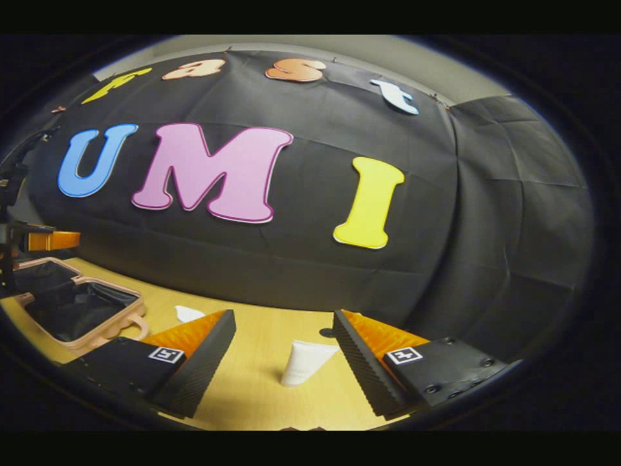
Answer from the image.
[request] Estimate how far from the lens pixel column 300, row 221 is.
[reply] ~0.488 m
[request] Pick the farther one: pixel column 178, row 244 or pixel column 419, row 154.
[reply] Pixel column 419, row 154
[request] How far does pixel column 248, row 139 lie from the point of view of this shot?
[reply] ~0.405 m
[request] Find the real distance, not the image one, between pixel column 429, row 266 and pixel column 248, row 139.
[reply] ~0.757 m
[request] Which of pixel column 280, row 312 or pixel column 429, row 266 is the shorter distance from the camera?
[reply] Pixel column 280, row 312
